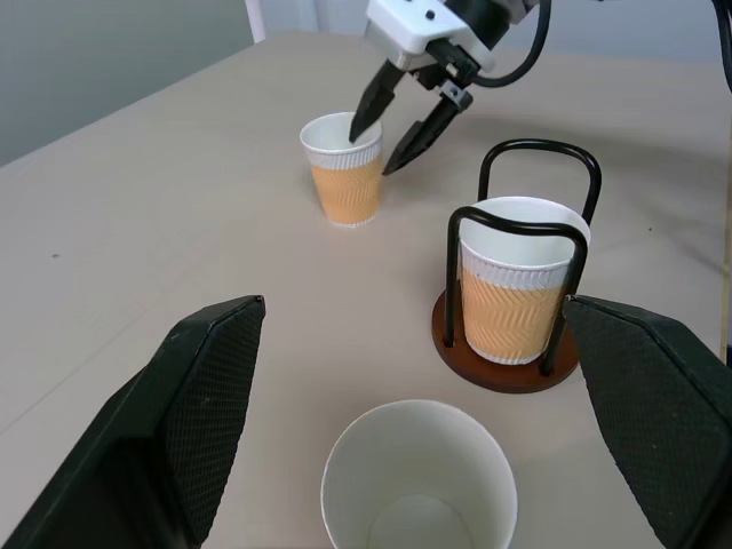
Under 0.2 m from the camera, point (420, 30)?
no

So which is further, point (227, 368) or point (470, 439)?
point (470, 439)

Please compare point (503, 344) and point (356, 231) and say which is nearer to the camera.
point (503, 344)

